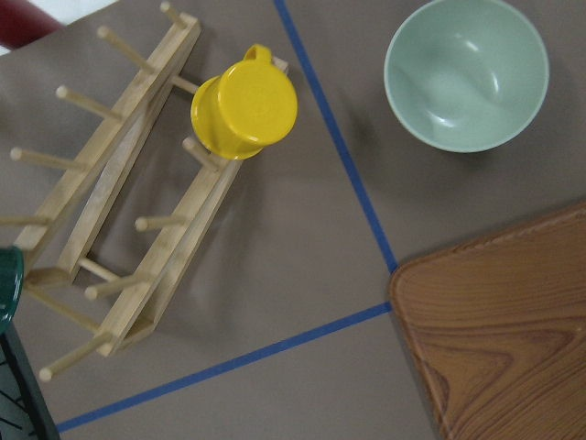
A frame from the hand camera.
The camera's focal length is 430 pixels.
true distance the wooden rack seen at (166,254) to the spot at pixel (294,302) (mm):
137
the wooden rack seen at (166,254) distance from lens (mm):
362
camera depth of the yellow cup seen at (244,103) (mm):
321
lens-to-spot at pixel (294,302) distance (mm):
427
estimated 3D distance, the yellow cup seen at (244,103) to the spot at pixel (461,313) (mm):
274
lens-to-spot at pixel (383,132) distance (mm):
418
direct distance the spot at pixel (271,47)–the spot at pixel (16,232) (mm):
332
